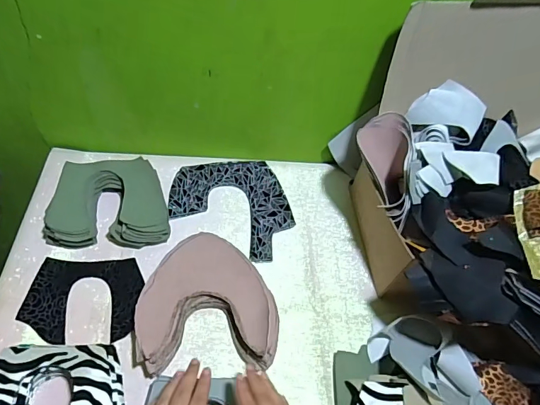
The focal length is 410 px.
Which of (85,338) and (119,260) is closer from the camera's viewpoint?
(85,338)

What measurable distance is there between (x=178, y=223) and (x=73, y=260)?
0.157 m

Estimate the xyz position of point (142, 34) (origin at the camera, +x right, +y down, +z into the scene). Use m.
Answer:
(-0.164, -0.217, 0.518)

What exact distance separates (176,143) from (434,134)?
1.276ft

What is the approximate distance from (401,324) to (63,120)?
0.589m

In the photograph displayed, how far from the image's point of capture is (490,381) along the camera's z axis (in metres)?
0.507

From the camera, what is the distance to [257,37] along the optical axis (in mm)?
532

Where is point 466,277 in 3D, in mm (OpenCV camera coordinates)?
(215, 82, 473)

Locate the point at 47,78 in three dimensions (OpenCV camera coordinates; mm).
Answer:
(-324, -181, 576)

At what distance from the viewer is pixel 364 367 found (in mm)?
526

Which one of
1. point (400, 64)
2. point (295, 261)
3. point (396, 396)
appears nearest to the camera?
point (396, 396)

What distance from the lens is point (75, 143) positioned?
67.1cm

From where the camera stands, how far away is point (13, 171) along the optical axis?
0.687 metres

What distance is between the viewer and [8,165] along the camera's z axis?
681mm

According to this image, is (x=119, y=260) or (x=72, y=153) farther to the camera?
(x=72, y=153)

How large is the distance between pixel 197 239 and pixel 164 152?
190 mm

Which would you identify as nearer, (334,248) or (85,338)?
(85,338)

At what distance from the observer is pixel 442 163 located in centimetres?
54.5

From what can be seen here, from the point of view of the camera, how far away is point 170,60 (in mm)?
550

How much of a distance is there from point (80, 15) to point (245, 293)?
40.7cm

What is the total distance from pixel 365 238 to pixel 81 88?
1.569 ft

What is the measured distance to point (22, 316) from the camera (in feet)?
1.627

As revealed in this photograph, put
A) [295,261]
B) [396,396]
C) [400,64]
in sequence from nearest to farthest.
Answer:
1. [396,396]
2. [400,64]
3. [295,261]
